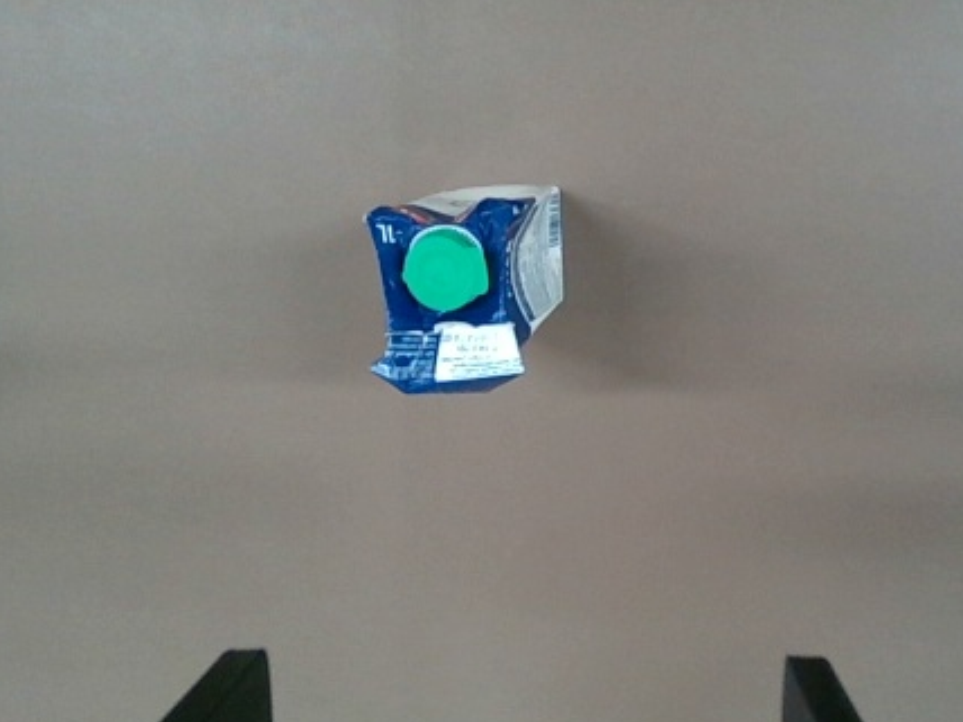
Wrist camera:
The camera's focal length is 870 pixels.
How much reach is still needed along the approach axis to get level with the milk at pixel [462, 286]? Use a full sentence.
To be level with the milk at pixel [462, 286], the gripper must still advance 18.9 cm.
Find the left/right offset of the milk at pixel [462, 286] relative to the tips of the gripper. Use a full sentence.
The lateral shift required before the jaws line up with the milk at pixel [462, 286] is 3.9 cm to the left.
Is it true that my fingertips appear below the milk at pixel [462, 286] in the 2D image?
Yes.
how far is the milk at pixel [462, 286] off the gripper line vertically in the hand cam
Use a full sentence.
Seen from the wrist camera, the milk at pixel [462, 286] sits off the gripper axis vertically, at 6.8 cm up.
